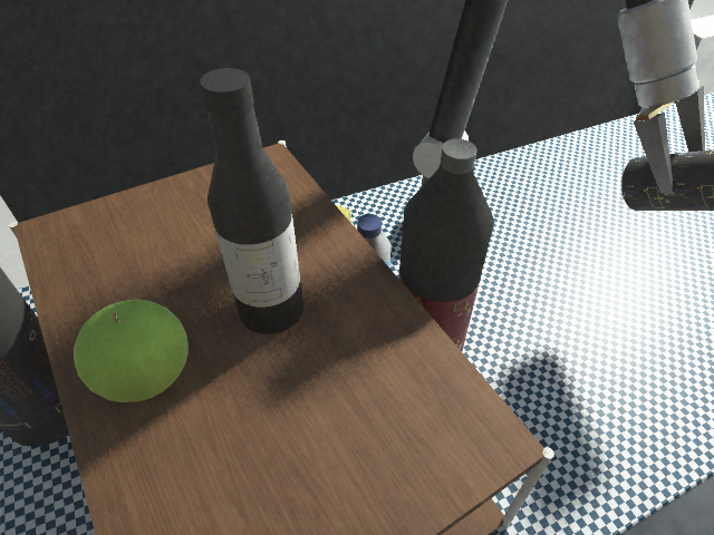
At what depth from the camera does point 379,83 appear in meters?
1.113

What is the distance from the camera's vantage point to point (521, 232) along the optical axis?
82.9 centimetres

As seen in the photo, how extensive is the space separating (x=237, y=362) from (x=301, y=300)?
7.9 centimetres

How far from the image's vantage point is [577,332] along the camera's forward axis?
2.283 feet

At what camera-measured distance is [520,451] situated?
408mm

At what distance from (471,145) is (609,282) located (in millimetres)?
427

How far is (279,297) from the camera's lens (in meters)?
0.456

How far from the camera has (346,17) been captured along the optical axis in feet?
3.236

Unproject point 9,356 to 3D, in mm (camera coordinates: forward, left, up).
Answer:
(508, 314, -81)

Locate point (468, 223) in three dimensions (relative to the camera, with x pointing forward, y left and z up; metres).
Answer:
(0.473, -0.101, 0.040)

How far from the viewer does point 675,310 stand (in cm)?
71.9

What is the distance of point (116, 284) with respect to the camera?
53.1 cm

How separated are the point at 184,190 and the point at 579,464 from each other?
54.6 centimetres

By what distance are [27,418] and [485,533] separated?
47.6 centimetres

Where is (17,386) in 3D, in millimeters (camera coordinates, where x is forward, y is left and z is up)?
(531, 321, -113)

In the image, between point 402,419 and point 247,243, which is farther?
point 402,419

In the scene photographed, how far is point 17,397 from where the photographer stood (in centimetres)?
53.9

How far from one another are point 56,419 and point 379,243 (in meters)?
0.401

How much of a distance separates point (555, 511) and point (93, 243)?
0.556 meters
